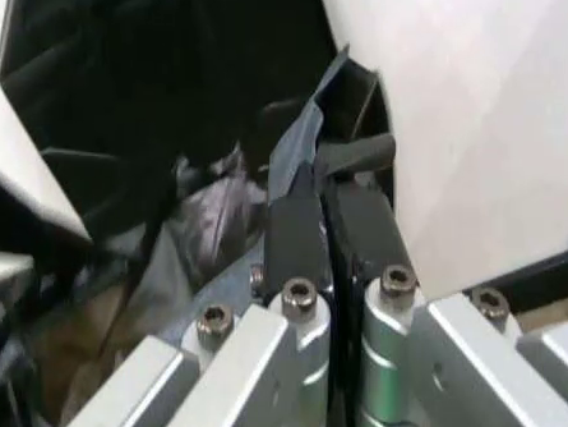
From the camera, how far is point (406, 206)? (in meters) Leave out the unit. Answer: 0.481
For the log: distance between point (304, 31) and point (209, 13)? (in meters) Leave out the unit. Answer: 0.085
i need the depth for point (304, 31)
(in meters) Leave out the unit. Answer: 0.357
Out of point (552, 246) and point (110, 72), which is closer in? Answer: point (110, 72)
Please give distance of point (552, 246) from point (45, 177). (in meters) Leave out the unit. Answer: 0.600
